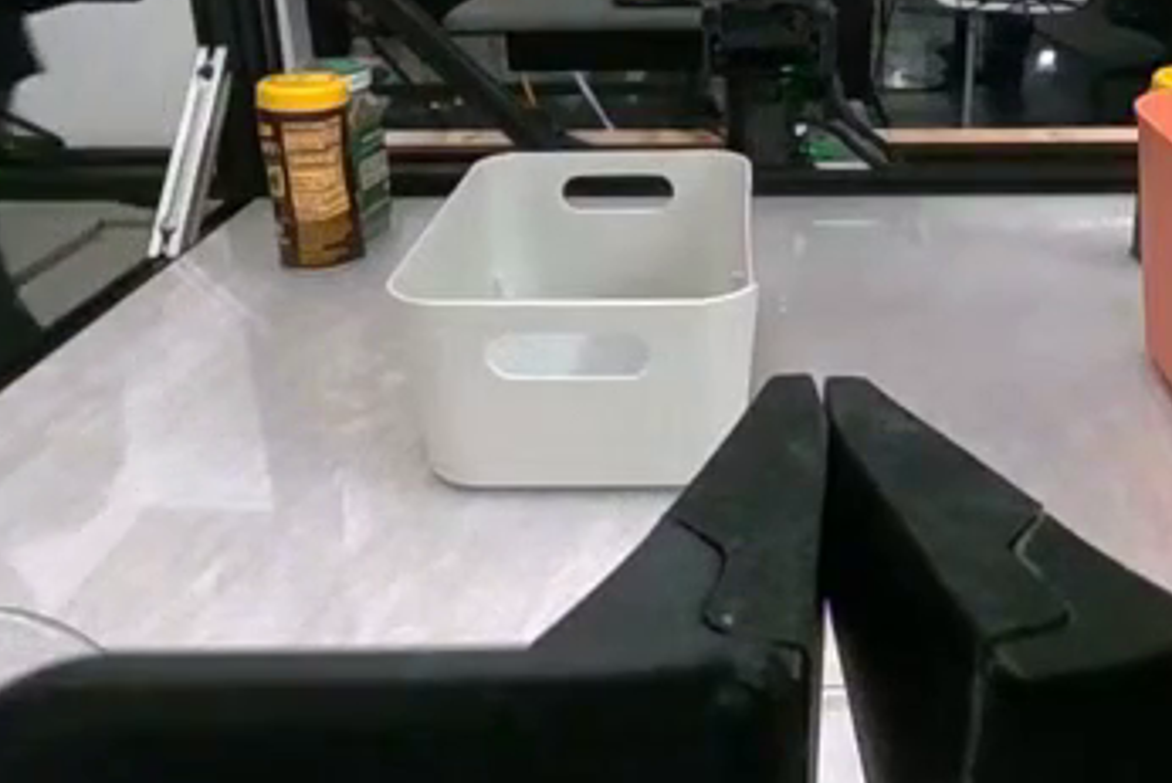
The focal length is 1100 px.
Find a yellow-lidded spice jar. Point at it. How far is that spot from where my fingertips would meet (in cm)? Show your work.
Where the fingertips would meet: at (817, 423), depth ≈ 10.9 cm
Yellow-lidded spice jar: at (303, 99), depth ≈ 61.0 cm
Forward = object depth - fingertip depth = 61.0 - 10.9 = 50.1 cm
Right of the fingertips ≈ -23.7 cm
Down from the fingertips ≈ -9.4 cm
Distance = √(forward² + right² + down²) = √(50.1² + (-23.7)² + (-9.4)²) = 56.2 cm
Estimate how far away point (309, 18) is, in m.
0.756
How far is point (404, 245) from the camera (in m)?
0.703
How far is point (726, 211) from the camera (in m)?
0.548
